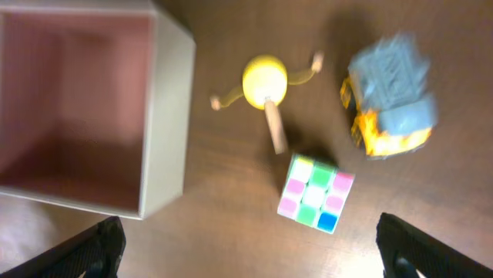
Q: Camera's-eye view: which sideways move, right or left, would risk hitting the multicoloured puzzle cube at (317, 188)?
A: Right.
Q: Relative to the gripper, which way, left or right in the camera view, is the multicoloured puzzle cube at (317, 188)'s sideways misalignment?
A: Right.
